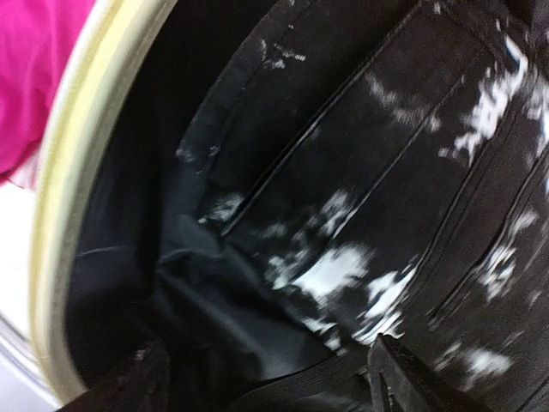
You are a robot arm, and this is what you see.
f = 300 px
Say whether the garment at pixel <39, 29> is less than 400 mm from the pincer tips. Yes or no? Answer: yes
